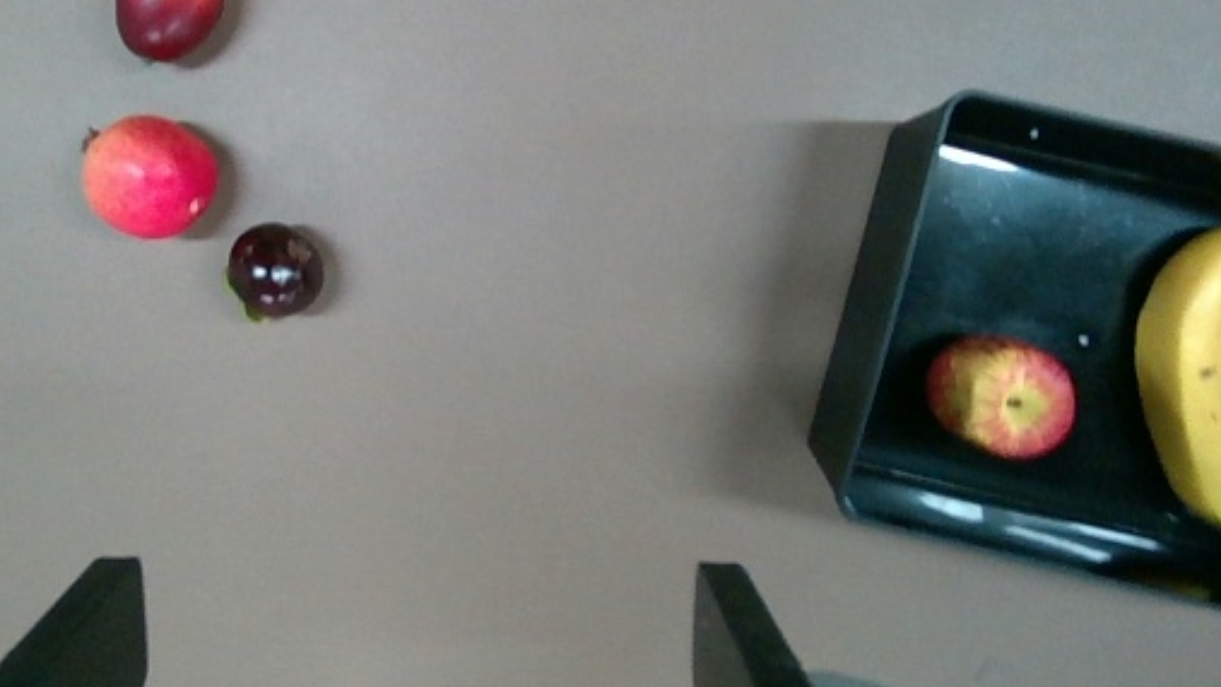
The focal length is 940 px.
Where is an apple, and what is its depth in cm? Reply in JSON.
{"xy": [1003, 396], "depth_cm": 53.3}
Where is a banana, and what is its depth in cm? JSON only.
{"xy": [1200, 401], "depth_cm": 54.2}
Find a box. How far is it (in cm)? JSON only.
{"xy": [865, 391], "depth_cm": 51.1}
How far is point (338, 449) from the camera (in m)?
0.634
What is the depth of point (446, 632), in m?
0.639
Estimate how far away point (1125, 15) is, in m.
0.571
